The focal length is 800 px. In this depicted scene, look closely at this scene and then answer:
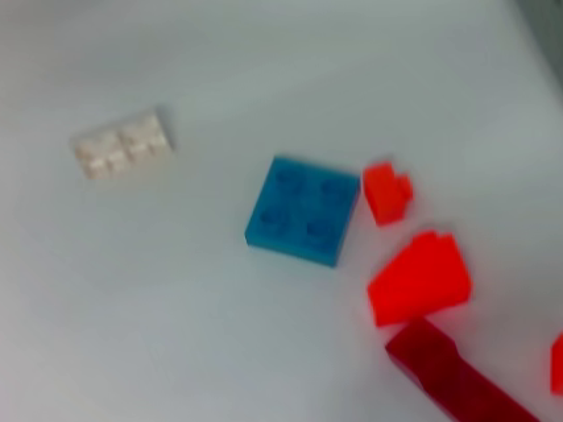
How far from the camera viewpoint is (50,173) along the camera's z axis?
11.59 inches

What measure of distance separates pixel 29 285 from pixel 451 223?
145mm

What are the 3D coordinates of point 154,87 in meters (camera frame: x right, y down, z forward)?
(-0.048, -0.047, 0.305)

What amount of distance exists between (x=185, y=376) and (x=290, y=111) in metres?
0.102

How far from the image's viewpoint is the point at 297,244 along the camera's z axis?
26.3cm

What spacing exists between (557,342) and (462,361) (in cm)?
3.0

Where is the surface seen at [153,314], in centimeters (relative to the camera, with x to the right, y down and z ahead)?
(-4.2, 3.4, 26.8)

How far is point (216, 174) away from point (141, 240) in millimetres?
35

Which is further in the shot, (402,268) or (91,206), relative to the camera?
(91,206)

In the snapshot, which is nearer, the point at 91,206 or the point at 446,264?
the point at 446,264

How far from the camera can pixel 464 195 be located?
272mm

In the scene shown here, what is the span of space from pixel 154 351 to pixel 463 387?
0.325ft

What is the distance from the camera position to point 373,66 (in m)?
0.297

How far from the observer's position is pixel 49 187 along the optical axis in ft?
0.959

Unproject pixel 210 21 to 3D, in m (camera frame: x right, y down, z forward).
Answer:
(-0.028, -0.074, 0.314)

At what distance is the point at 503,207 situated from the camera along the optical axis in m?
0.269

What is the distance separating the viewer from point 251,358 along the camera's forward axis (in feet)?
0.846

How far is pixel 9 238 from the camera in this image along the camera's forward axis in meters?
0.286

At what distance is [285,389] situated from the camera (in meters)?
0.252

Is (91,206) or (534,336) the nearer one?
(534,336)

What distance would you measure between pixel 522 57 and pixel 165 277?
152mm
